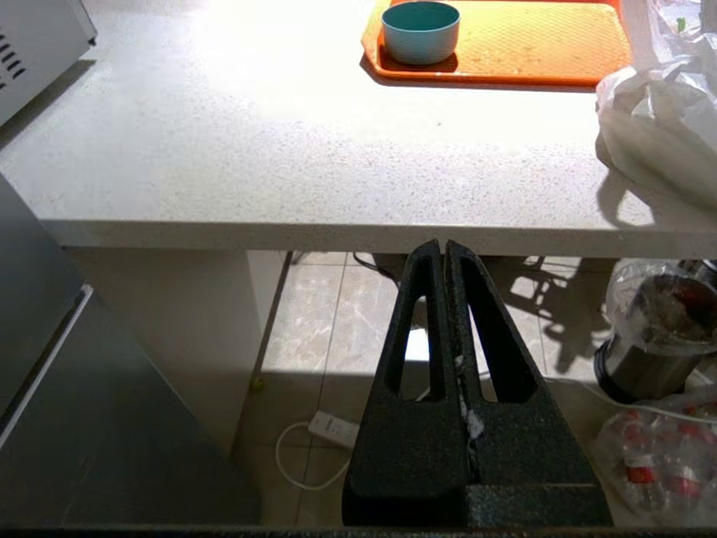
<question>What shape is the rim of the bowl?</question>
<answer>The rim of the bowl is round.</answer>
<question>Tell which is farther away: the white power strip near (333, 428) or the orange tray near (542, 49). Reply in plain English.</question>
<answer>The white power strip is the more distant one.</answer>
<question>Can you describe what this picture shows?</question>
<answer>A black gripper points toward a pale speckled counter holding a bowl on a tray and a plastic bag, with a tiled floor, a bin and bottles below.</answer>
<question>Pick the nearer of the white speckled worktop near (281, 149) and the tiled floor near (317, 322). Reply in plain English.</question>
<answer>The white speckled worktop sits closer.</answer>
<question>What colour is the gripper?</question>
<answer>The gripper is black.</answer>
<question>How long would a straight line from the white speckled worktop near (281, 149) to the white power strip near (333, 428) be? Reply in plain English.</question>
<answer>That's roughly 807mm.</answer>
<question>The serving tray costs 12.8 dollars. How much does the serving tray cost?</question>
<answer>The serving tray costs 12.8 dollars.</answer>
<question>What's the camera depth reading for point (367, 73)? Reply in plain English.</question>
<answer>About 681mm.</answer>
